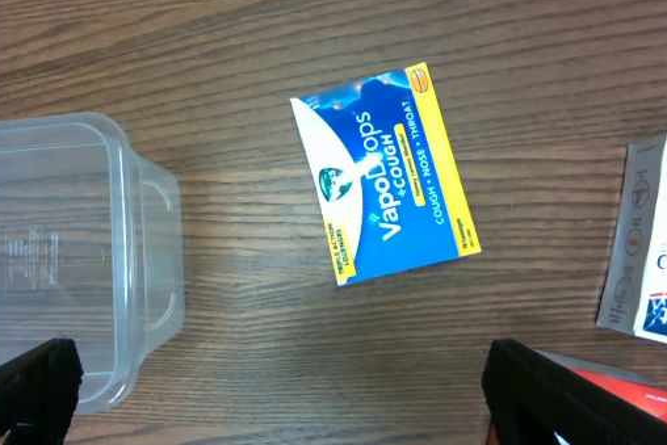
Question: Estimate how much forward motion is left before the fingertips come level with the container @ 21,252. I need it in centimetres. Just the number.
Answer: 18.6

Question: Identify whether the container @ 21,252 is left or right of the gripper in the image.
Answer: left

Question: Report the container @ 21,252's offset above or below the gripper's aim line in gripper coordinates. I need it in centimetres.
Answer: down: 8.3

